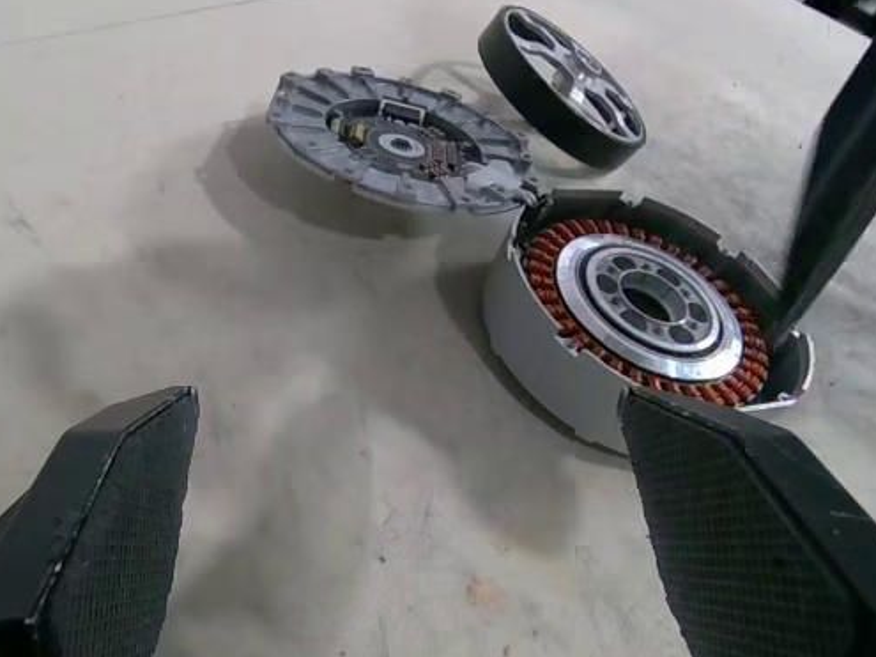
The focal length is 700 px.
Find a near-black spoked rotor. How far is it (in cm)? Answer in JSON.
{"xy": [560, 84], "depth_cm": 22.0}
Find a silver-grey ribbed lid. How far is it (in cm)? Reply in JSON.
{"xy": [393, 135], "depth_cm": 18.8}
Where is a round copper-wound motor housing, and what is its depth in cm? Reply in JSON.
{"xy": [645, 314], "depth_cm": 16.0}
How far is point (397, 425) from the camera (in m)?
0.145
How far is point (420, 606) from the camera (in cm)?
11.9
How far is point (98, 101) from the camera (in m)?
0.191
